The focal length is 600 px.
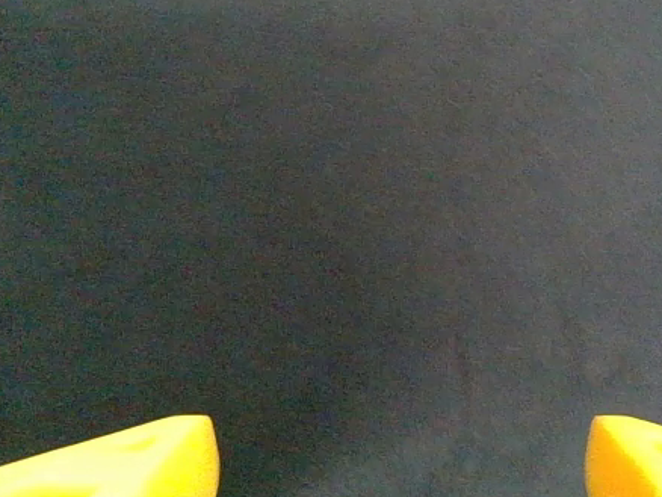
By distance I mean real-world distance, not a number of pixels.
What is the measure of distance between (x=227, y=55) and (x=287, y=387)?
6.9 cm

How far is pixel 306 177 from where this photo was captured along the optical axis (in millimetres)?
125

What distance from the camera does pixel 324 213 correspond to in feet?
0.41

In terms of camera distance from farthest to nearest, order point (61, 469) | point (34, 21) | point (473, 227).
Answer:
point (473, 227), point (34, 21), point (61, 469)

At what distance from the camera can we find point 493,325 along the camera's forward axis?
13.6cm

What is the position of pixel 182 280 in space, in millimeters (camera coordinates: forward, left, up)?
(120, 29, -6)

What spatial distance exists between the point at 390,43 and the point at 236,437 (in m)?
0.09

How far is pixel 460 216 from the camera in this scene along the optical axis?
0.13 meters

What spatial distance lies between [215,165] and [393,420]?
6.7 cm

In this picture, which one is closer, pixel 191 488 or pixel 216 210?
pixel 191 488

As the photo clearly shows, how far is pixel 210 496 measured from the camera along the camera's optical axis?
3.76 inches

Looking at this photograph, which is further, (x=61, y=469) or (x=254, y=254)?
(x=254, y=254)

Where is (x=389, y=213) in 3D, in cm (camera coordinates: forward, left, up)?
(12.9, -1.3, 0.8)

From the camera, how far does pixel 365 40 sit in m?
0.13

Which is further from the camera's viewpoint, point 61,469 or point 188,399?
point 188,399

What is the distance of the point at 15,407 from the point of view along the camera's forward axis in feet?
0.37

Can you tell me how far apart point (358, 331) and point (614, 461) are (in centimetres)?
6.0

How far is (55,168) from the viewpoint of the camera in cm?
11.4

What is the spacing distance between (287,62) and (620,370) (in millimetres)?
108

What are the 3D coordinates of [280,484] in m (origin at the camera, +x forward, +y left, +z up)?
(0.124, 0.010, -0.048)

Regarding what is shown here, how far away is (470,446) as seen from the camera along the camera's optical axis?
13.3 centimetres

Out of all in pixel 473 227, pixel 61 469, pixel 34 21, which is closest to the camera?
pixel 61 469

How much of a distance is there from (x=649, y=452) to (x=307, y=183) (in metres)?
0.08
